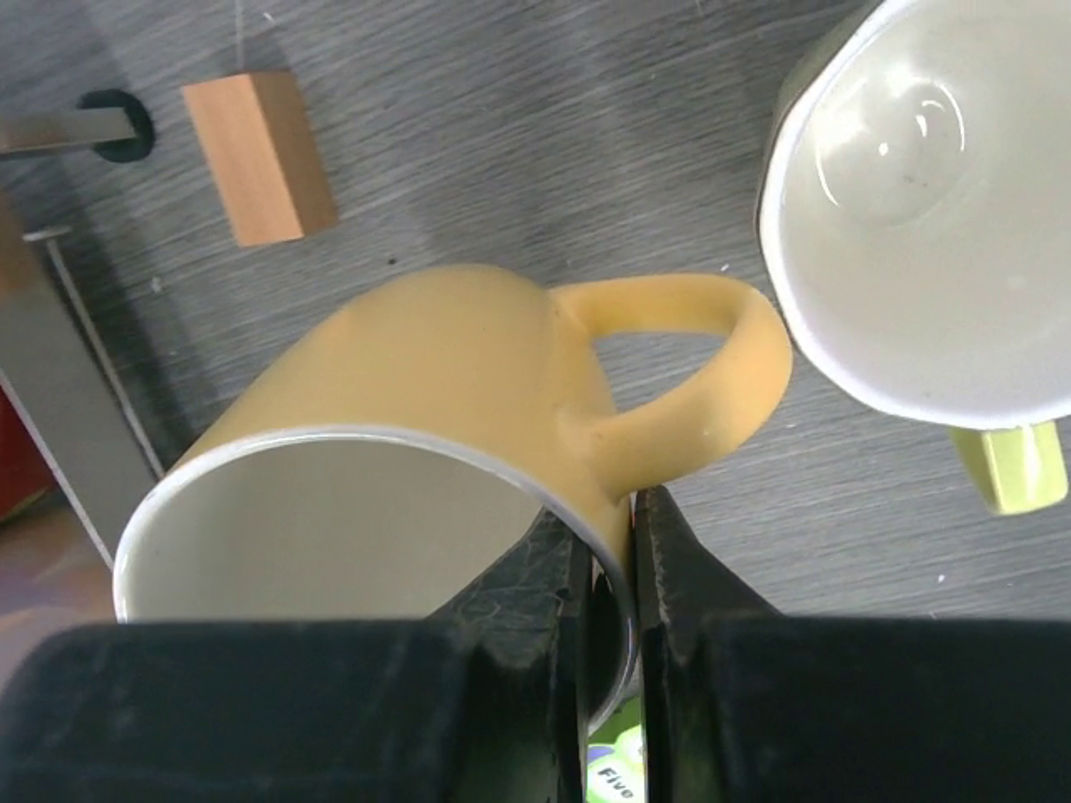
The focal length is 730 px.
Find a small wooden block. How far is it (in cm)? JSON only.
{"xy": [261, 154], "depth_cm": 22.4}
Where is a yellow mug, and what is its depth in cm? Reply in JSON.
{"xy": [417, 375], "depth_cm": 11.0}
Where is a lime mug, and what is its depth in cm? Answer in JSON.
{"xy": [1009, 465], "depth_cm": 15.8}
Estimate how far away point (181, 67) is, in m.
0.241
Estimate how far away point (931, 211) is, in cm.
21.9
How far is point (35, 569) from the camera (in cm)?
23.6
